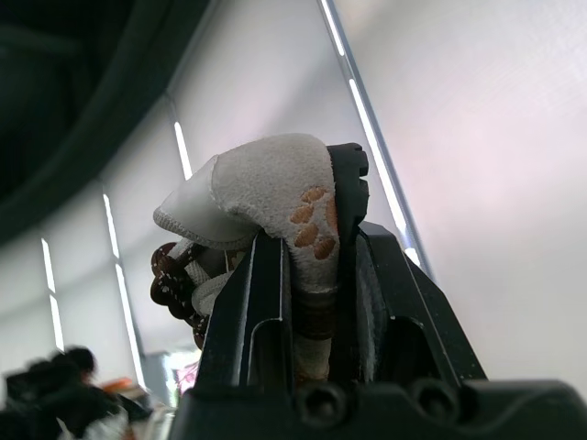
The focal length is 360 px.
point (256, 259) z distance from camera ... 3 in
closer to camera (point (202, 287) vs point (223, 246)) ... point (223, 246)
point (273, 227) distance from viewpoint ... 3 in
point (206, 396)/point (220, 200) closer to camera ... point (206, 396)
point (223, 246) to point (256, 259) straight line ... 1 in
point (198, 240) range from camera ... 4 in
